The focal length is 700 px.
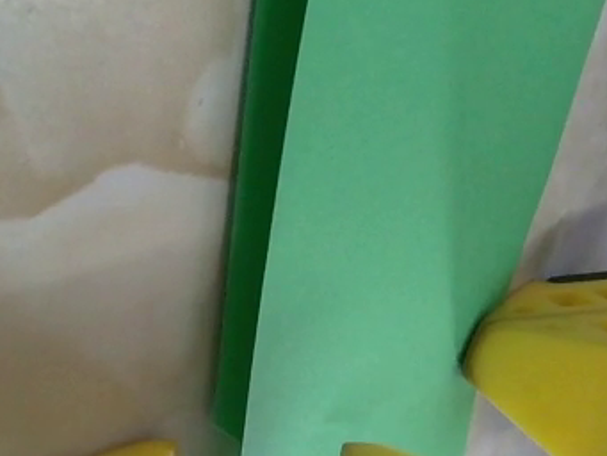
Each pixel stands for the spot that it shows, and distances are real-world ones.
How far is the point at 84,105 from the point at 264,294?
38mm

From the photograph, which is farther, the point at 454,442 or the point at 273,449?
the point at 454,442

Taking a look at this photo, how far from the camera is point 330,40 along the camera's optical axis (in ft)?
0.278

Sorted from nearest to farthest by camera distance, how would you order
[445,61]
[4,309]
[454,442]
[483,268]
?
1. [4,309]
2. [445,61]
3. [483,268]
4. [454,442]

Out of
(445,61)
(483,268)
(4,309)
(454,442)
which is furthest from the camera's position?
(454,442)

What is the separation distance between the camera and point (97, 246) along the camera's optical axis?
0.073 m

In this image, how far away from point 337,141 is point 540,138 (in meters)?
0.071

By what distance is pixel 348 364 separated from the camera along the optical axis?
118mm

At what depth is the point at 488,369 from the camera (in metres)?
0.157

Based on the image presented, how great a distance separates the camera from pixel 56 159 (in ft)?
0.215

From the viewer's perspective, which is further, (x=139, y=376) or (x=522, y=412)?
(x=522, y=412)

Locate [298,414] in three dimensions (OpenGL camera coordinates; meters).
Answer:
(-0.001, -0.029, -0.111)

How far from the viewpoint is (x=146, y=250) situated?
0.079m

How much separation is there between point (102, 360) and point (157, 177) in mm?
22

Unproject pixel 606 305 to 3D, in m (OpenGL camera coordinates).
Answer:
(0.069, -0.018, -0.165)

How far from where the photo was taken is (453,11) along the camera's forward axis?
103mm

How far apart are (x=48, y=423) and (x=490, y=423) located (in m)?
0.157

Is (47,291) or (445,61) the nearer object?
(47,291)

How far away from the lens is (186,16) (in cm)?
7.1

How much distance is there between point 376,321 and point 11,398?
6.5 cm

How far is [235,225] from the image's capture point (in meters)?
0.088

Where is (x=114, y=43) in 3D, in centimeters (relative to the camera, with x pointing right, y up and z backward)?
(-1.8, 1.8, -6.6)
